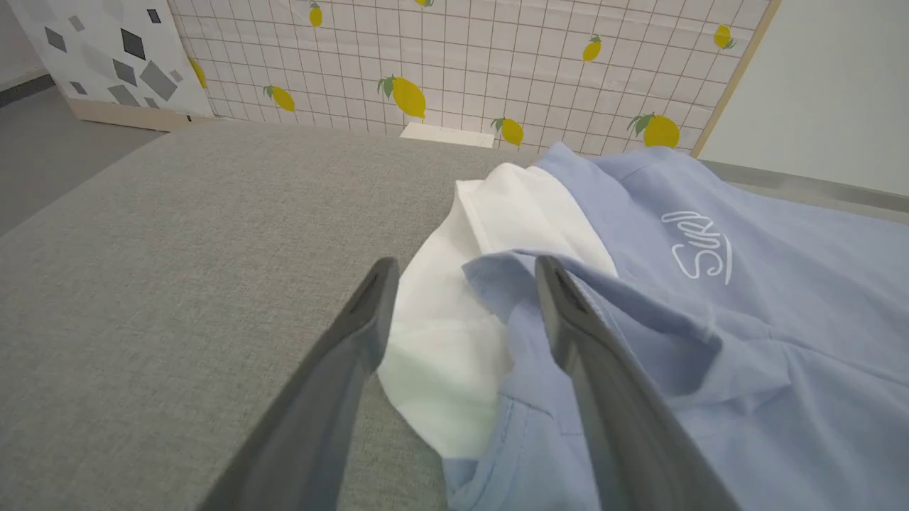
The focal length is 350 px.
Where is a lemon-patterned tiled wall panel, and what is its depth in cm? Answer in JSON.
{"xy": [461, 57], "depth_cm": 74.8}
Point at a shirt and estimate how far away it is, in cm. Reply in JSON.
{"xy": [710, 320], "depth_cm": 15.5}
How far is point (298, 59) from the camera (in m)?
0.814
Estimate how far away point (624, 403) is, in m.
0.061
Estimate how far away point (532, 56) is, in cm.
72.3
